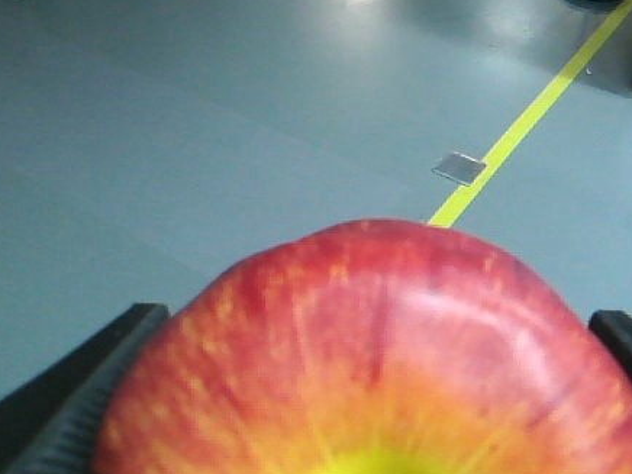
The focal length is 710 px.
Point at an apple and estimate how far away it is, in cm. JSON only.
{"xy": [379, 384], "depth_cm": 8.5}
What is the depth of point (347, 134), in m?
2.087
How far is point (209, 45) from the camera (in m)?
2.470
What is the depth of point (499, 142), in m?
2.069
